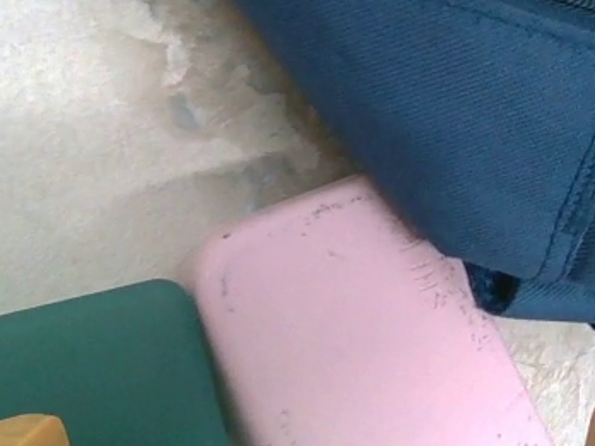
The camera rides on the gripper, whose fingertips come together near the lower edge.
Q1. How far must the fingertips go to be at the pink case located at (x=392, y=422)? Give it in centimeters. Answer in JSON.
A1. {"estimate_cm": 5.7}

Q2. am I lined up on the green case located at (x=33, y=388) to within 4 cm
Answer in JSON.
A2. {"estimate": false}

Q3. depth of the green case located at (x=33, y=388)
Give it in centimeters. Answer in JSON.
A3. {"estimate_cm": 12.4}

